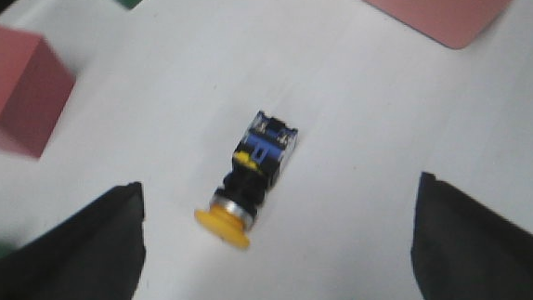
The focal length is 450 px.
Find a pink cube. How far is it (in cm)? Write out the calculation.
Location: (27, 85)
Edge pixels: (27, 32), (27, 154)
Size in the image = 154 − 32 = 122 px
Real size ≈ 7.8 cm
Depth = focal length × real size ÷ size in the image = 450 × 7.8 ÷ 122 = 28.8 cm
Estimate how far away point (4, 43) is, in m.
0.281
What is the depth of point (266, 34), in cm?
36.2
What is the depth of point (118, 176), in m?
0.310
